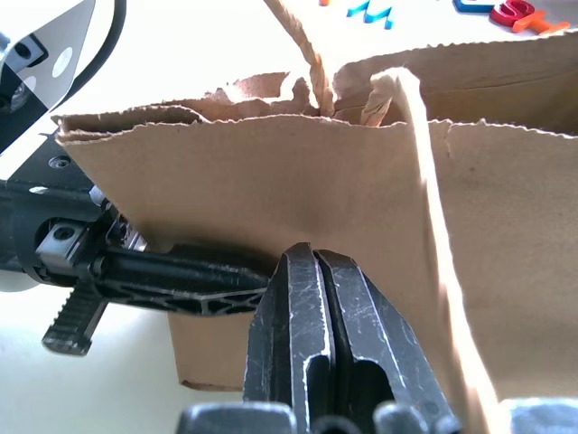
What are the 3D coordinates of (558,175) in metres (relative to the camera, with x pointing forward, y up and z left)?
(0.084, 0.010, -0.065)

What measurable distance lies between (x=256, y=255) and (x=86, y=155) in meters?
0.056

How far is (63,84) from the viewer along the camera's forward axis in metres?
0.125

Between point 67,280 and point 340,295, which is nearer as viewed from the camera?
point 340,295

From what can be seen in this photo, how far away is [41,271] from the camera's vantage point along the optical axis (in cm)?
11.7

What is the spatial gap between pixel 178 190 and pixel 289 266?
0.041m

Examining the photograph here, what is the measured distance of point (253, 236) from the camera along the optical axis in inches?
4.28

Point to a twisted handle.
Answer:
[433, 217]

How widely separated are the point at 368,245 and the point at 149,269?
69 millimetres

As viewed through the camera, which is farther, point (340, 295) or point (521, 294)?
point (521, 294)

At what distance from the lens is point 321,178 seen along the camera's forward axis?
0.293ft

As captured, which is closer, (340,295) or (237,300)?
(340,295)

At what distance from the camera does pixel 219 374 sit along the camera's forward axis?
0.462ft

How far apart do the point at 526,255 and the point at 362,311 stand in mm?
63

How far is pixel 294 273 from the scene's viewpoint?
0.074 metres

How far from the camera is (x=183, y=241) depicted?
115mm

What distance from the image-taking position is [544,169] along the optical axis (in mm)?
83

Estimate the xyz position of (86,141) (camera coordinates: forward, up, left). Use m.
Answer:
(0.086, 0.018, 0.048)
